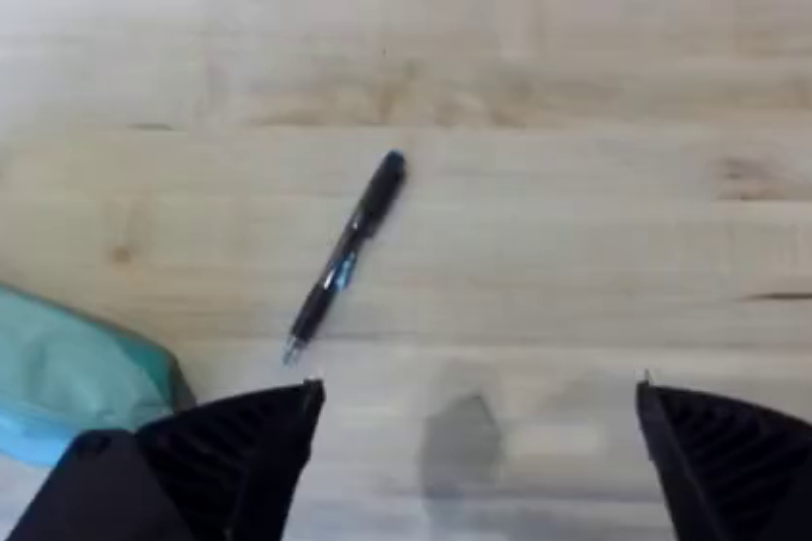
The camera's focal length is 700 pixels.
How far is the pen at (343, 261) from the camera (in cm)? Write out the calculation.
Actual size ≈ 14.4 cm
Opposite edges: (288, 363), (402, 154)
Apparent size = √((402 - 288)² + (363 - 154)²) = 238 px
Distance = focal length · actual size / apparent size = 700 · 14.4 / 238 = 42.4 cm
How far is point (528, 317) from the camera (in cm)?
41.7
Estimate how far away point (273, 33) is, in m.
0.45
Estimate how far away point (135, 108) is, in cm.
45.0
